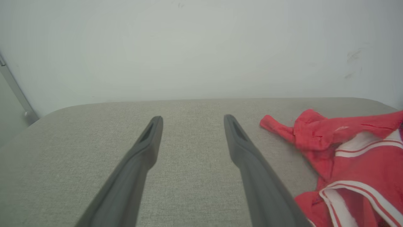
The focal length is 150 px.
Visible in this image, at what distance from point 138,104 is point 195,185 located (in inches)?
12.01

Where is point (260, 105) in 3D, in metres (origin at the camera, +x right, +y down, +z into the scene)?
(0.171, -0.009, 0.434)

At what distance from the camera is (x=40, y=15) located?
46.5 centimetres

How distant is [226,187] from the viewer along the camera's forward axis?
0.731 feet

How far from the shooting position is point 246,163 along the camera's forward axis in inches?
2.80

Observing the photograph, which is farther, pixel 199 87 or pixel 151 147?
pixel 199 87

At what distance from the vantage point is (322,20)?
0.550 m

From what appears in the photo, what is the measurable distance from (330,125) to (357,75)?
0.698m

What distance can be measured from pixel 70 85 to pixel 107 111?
341mm

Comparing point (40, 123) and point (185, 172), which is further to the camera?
point (40, 123)

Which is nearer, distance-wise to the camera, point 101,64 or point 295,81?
point 101,64

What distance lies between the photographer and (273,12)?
1.722 ft

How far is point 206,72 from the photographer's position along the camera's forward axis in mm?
611

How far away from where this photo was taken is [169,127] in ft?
1.098

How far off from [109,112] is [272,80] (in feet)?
2.021

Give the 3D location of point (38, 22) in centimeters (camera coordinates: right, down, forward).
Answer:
(-53.6, -28.7, 47.3)

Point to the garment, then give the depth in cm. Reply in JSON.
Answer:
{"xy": [343, 147], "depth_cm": 22.3}

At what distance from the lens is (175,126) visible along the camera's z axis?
339 mm
